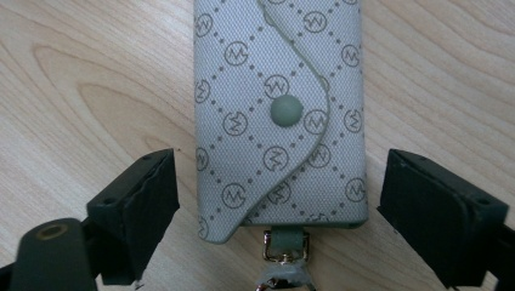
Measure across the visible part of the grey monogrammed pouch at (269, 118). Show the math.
Physical size ≈ 6.0 cm
Endpoints: (195, 121), (363, 115)
Apparent size = √((363 − 195)² + (121 − 115)²) = 168 px
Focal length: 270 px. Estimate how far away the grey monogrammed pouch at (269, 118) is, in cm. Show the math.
Depth = focal length × physical size / apparent size = 270 × 6.0 / 168 = 9.6 cm
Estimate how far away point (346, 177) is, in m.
0.091
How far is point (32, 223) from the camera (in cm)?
11.8
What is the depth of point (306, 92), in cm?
8.7
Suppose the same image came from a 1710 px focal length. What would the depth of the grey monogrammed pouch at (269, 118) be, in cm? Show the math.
Depth = focal length × physical size / apparent size = 1710 × 6.0 / 168 = 61.1 cm
